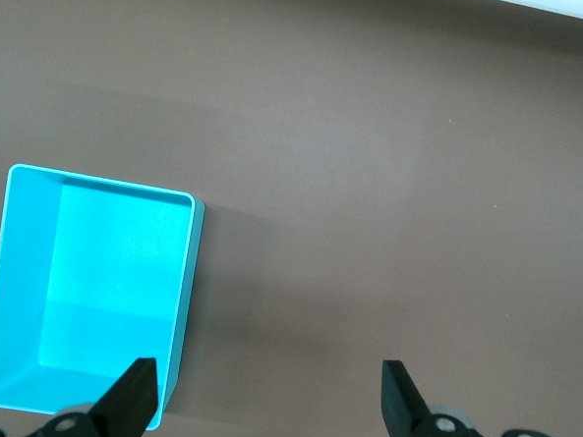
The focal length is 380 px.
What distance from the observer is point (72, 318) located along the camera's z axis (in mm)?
596

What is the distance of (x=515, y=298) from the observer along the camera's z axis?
599 mm

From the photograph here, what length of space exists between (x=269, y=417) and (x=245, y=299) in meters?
0.198

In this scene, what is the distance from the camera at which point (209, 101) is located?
0.587 metres

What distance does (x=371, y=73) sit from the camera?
58.6 centimetres

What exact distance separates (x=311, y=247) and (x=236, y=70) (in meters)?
0.296

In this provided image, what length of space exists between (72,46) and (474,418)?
2.830 feet

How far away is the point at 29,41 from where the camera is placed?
0.582 meters

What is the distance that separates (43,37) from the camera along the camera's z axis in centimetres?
58.2

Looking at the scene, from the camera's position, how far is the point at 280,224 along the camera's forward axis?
0.594 meters

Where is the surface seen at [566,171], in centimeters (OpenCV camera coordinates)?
(43.4, -7.4, 59.2)

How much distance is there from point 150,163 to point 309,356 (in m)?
0.391

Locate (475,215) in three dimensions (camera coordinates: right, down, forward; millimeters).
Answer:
(289, -4, 594)

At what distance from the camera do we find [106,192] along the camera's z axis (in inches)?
23.20

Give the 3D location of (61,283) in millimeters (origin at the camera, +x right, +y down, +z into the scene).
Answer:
(-360, 102, 594)

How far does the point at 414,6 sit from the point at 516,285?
1.524 ft

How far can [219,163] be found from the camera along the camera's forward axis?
1.936 feet

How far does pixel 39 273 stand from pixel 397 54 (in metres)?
0.635
